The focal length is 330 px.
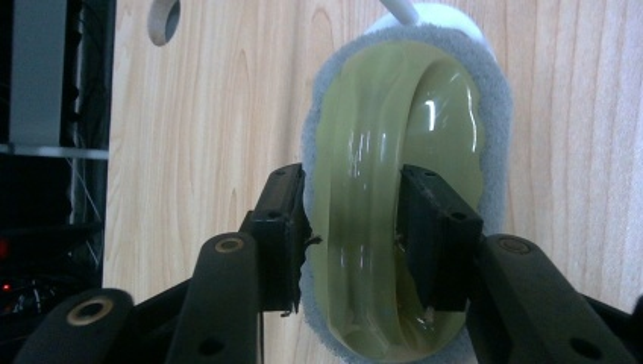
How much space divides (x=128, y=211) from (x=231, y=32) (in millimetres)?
200

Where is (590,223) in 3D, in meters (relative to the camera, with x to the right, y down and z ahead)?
(0.104, 0.016, 0.127)

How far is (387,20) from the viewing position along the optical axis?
12.8cm

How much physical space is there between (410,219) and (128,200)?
1.012ft

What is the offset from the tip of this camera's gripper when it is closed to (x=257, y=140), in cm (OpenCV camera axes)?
(-5.3, -3.6, 10.8)

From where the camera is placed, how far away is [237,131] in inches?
9.15

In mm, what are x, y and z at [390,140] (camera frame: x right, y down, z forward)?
(20, -12, 95)

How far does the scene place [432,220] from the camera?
0.077 metres

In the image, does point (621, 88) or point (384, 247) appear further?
point (621, 88)

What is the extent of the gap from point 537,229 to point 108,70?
6.432ft

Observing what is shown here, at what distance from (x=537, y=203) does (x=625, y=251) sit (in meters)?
0.032

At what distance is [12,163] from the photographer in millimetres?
1435

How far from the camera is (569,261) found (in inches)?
5.14

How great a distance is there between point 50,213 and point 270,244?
6.545 ft

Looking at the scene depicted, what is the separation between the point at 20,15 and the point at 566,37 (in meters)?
1.869

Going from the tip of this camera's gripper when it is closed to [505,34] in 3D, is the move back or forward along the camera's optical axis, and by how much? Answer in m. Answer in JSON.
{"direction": "forward", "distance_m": 0.028}

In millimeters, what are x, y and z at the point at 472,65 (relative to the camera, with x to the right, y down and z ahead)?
(52, -40, 112)

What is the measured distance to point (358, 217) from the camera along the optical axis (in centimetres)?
9.6

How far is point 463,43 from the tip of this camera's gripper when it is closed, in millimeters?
71

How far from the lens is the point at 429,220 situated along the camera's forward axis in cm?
7.9

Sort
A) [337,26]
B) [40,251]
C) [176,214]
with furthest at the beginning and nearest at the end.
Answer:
[40,251] → [176,214] → [337,26]

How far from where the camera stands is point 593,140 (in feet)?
0.413

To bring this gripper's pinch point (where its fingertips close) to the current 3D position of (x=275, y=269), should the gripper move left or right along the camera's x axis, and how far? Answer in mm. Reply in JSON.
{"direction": "left", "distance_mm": 20}

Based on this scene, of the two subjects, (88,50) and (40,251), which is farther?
(88,50)

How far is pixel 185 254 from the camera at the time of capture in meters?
0.267

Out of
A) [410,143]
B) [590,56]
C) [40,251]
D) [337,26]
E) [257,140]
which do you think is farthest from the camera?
[40,251]

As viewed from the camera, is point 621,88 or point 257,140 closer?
point 621,88
